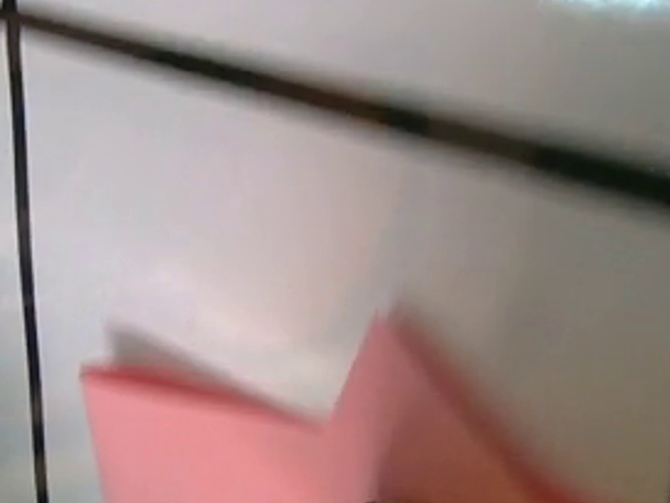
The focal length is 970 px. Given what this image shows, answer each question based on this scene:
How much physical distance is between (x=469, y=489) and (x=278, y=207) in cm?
3.3

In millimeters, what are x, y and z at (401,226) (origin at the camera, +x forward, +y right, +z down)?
(86, 6, -2)

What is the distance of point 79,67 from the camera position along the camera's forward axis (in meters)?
0.12

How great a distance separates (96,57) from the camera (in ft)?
0.38

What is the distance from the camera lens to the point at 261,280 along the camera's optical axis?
10.3cm

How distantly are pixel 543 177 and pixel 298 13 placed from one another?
0.097ft

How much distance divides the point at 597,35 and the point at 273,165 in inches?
1.52

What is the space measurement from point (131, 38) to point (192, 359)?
38 mm

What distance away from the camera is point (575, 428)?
3.06 inches

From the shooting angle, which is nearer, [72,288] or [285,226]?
[285,226]

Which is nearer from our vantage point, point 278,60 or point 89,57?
point 278,60

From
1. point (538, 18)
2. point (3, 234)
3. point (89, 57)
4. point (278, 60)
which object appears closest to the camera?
point (538, 18)

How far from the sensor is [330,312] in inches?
3.78

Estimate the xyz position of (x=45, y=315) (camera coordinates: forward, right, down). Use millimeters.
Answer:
(140, -42, 9)

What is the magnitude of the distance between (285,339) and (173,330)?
0.069 feet

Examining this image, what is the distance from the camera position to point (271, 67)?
93 millimetres

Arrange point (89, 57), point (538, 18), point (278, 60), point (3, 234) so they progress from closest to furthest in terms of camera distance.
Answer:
point (538, 18) < point (278, 60) < point (89, 57) < point (3, 234)

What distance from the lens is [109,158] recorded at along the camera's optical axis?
119 millimetres

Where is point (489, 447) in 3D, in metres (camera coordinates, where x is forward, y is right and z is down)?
(0.085, 0.013, 0.017)

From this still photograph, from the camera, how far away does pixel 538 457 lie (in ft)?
0.27

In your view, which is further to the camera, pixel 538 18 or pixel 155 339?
pixel 155 339

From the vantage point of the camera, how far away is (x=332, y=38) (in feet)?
0.28
